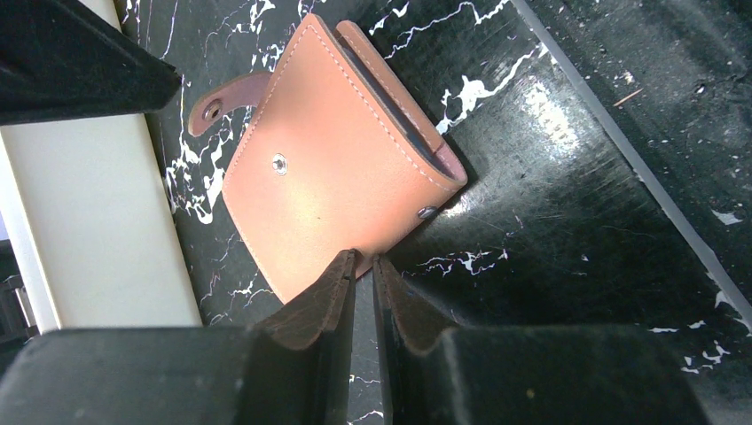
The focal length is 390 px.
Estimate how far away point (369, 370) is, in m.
0.17
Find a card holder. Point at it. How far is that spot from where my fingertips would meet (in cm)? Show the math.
Where the fingertips would meet: pixel (362, 261), depth ~ 14.9 cm
Card holder: pixel (346, 170), depth ~ 13.2 cm
Ahead = object depth - fingertip depth = 13.2 - 14.9 = -1.7 cm
Right of the fingertips ~ -0.5 cm
Down from the fingertips ~ -3.3 cm
Distance = sqrt(ahead**2 + right**2 + down**2) = sqrt((-1.7)**2 + (-0.5)**2 + (-3.3)**2) = 3.7 cm
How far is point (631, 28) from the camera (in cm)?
9.5
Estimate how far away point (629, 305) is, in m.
0.10
